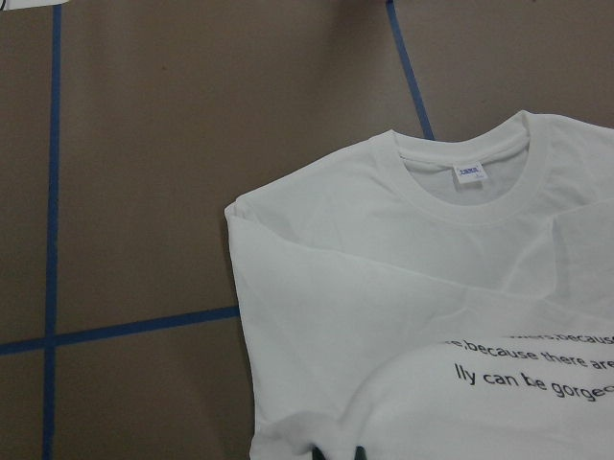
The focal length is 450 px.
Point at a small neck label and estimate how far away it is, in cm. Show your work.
Pixel: (470, 172)
Edges: (456, 175), (483, 170)
Apparent size = √((483 - 456)² + (175 - 170)²) = 27 px
Real size ≈ 3.0 cm
Distance = focal length · real size / apparent size = 450 · 3.0 / 27 = 50.0 cm
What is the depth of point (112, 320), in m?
0.412
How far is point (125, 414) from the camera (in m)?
0.385
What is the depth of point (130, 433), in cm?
38.0
